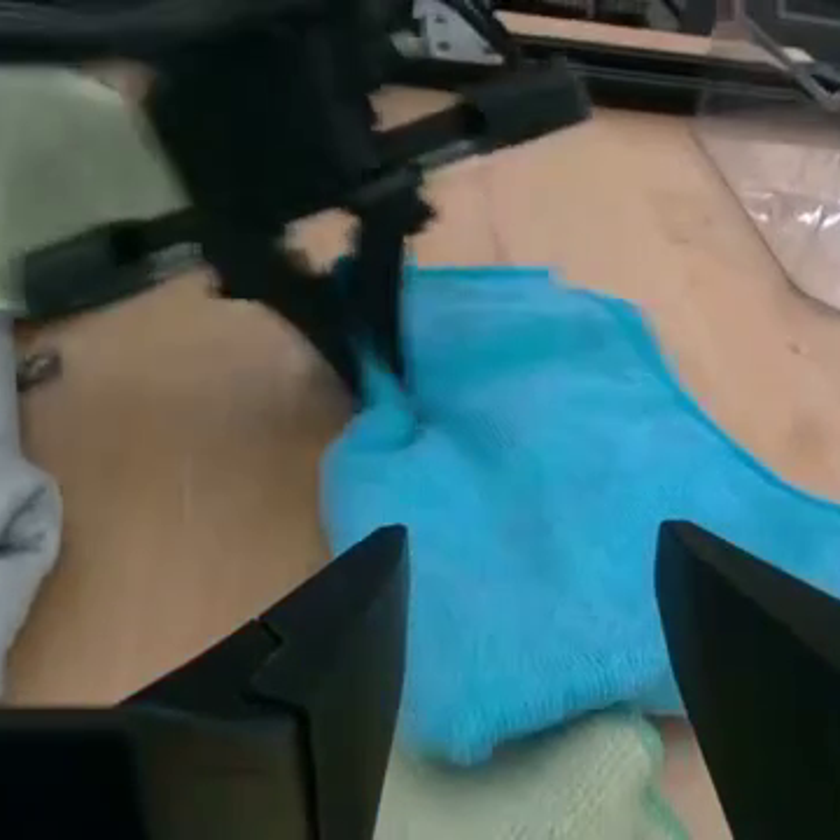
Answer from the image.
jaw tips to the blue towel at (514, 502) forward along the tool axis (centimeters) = 12
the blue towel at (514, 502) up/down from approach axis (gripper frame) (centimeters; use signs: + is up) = -5
